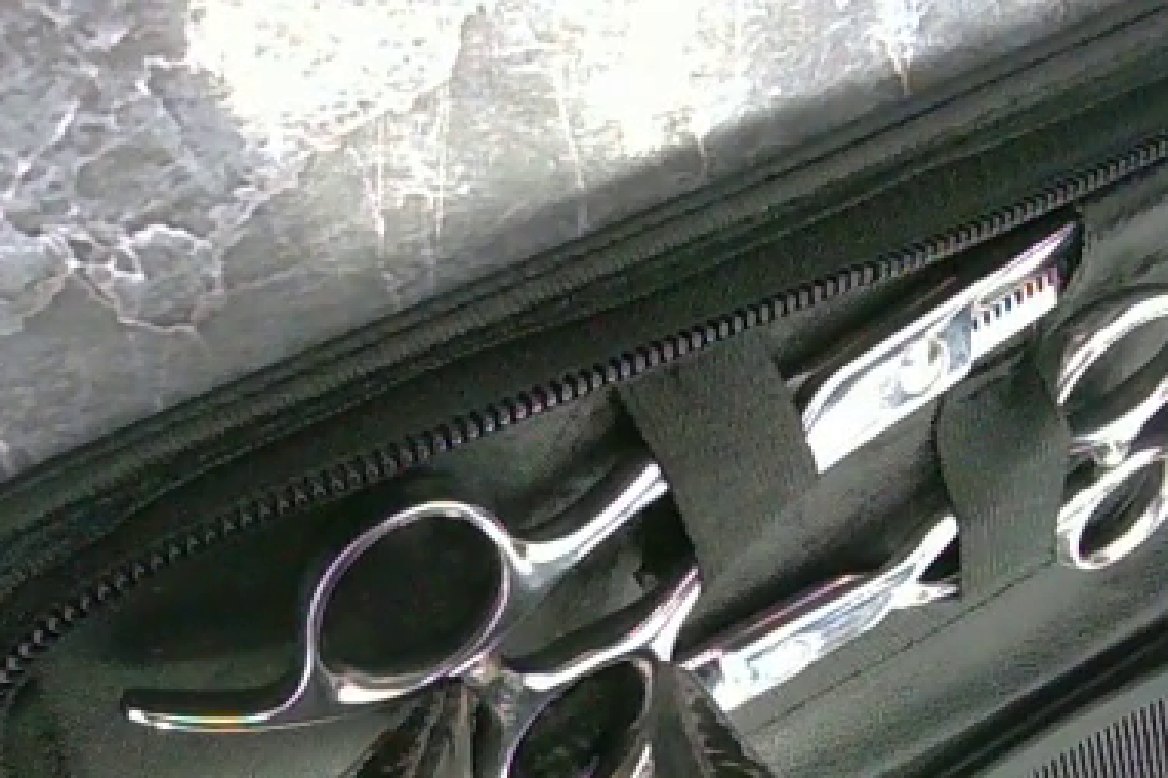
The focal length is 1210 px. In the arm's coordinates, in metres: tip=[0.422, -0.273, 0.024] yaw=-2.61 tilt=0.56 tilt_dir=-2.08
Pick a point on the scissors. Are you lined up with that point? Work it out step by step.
Scissors: at (895, 370)
Going straight down, the gripper lands at: (561, 693)
Error right in the image ~ 0.046 m
Error up in the image ~ 0.033 m
Image right, in the arm's axes = (cos(yaw), sin(yaw)) = (cos(-2.61), sin(-2.61)) = (-0.862, -0.507)
Image up, in the arm's axes = (-sin(yaw), cos(yaw)) = (0.507, -0.862)
Move = error right * image right + error up * image up = 0.046 * (-0.862, -0.507) + 0.033 * (0.507, -0.862) = (-0.023, -0.052) m
Target = tip + move = (0.422, -0.273) + (-0.023, -0.052) = (0.399, -0.325) m
Length of the move = sqrt((-0.023)**2 + (-0.052)**2) = 0.057 m
Lined up (within 0.02 m)? 0.057 >= 0.02, so no
